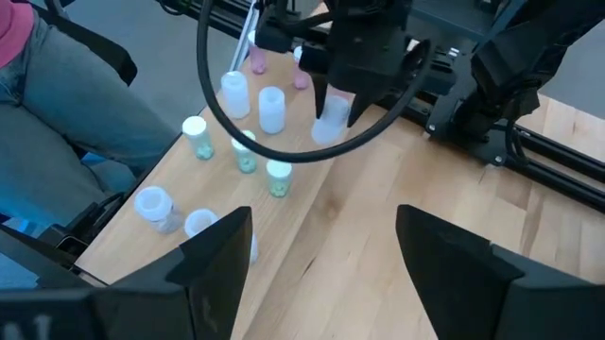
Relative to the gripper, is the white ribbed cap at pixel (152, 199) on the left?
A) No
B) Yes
B)
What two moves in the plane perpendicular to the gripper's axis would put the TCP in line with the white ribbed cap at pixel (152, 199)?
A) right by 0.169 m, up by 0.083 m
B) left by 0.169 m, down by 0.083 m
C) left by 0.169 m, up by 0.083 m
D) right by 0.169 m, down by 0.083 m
B)
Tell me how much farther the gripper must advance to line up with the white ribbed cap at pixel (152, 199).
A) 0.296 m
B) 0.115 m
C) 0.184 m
C)
